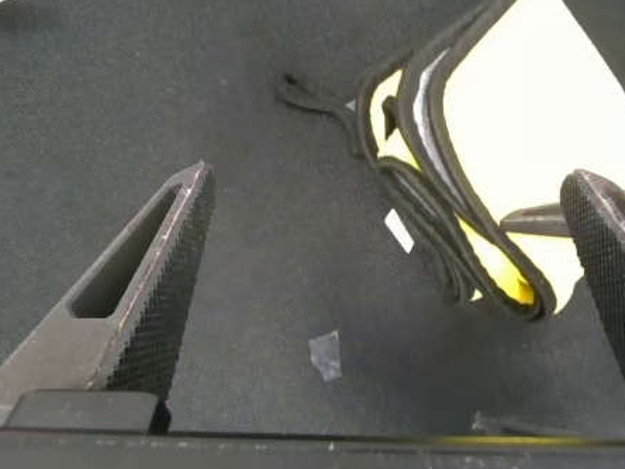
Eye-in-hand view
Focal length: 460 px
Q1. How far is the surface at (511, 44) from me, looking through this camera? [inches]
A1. About 9.1 in

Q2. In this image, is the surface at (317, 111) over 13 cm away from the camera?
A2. Yes

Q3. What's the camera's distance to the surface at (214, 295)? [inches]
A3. About 10.0 in

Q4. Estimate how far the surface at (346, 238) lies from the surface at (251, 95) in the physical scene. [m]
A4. About 0.100 m

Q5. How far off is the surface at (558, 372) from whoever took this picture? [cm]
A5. About 26.8 cm

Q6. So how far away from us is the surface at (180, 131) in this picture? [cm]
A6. About 26.0 cm

